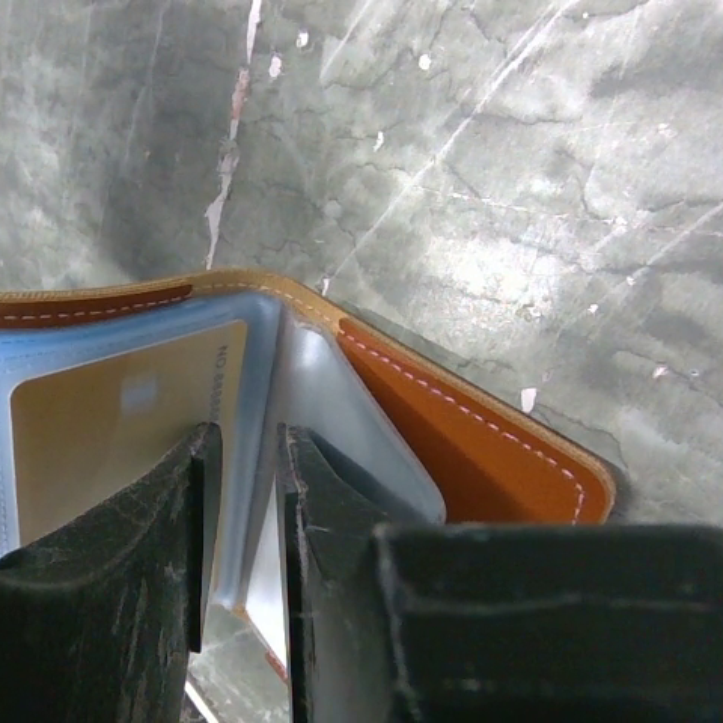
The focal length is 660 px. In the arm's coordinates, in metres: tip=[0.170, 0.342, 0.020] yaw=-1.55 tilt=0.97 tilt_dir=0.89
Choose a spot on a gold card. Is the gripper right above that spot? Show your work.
Gold card: at (103, 414)
Spot straight below the gripper: (248, 439)
Gap right in the picture ≈ -0.006 m
Gap up in the picture ≈ 0.014 m
Picture right, in the arm's axes = (cos(yaw), sin(yaw)) = (cos(-1.55), sin(-1.55)) = (0.021, -1.000)
Picture up, in the arm's axes = (-sin(yaw), cos(yaw)) = (1.000, 0.021)
Move = gap right · picture right + gap up · picture up = -0.006 · (0.021, -1.000) + 0.014 · (1.000, 0.021) = (0.014, 0.006) m
New position = tip + move = (0.170, 0.342) + (0.014, 0.006) = (0.184, 0.348) m
Length of the move = √(0.014² + 0.006²) = 0.015 m
Lined up (within 0.02 m)? 0.015 < 0.02, so yes
